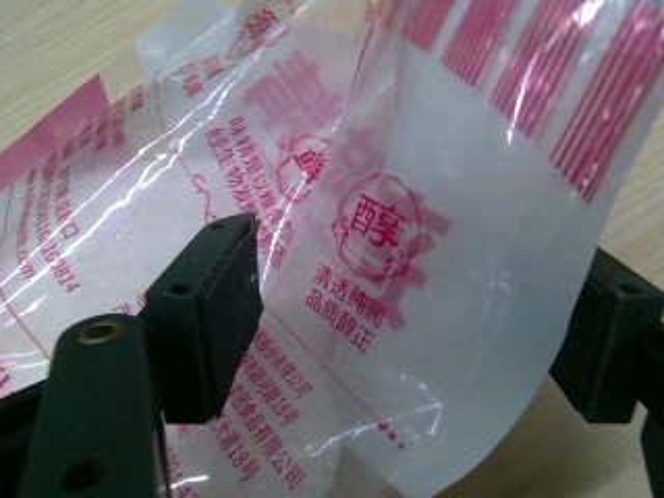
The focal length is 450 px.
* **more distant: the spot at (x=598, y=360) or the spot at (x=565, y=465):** The spot at (x=565, y=465).
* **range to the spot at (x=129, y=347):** 6.2 cm.
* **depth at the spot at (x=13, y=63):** 19.7 cm.
